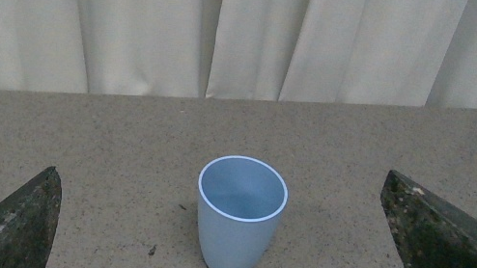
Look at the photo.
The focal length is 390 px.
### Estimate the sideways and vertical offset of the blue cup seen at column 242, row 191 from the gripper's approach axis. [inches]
To center the blue cup seen at column 242, row 191 on the tool axis, the gripper moves 2.0 inches right and 8.0 inches down.

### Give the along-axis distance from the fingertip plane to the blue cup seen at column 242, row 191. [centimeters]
Still 22.2 centimeters.

